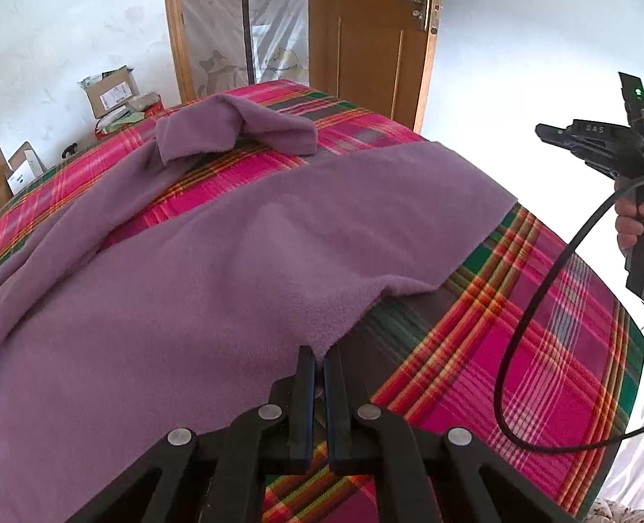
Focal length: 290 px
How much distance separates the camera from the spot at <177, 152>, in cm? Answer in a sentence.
The camera sees the spot at <177, 152> at a depth of 24.9 centimetres.
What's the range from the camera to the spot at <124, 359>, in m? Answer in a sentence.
The range from the camera to the spot at <124, 359> is 0.136 metres.
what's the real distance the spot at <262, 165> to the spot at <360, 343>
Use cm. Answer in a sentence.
The distance of the spot at <262, 165> from the spot at <360, 343> is about 20.7 centimetres.
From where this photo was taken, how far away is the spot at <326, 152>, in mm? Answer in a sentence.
From where the picture was taken, the spot at <326, 152> is about 304 millimetres away.
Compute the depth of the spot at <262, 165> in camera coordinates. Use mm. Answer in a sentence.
In camera coordinates, the spot at <262, 165> has a depth of 283 millimetres.
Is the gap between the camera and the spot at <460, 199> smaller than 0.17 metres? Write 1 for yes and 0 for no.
0
